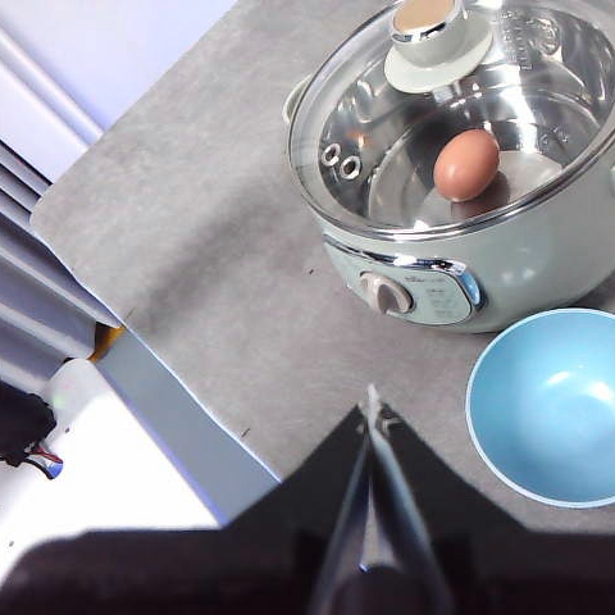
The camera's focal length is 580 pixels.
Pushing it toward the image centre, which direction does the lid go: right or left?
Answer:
Left.
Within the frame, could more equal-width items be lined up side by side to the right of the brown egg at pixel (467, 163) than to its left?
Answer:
No.
